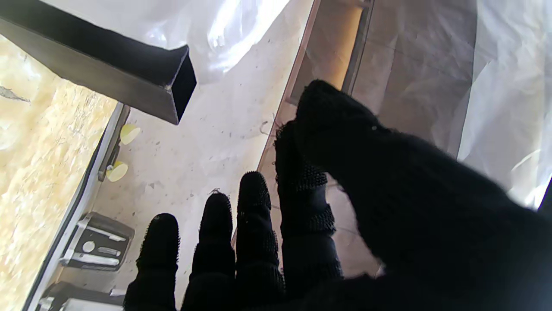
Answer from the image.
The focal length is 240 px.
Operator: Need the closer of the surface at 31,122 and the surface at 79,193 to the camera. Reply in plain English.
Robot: The surface at 31,122, I think.
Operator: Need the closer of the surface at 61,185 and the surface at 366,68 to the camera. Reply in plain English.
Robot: The surface at 61,185, I think.
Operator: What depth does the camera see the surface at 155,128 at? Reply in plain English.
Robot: Roughly 19.3in from the viewpoint.
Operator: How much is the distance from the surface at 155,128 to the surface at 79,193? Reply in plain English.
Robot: It comes to 7.3in.
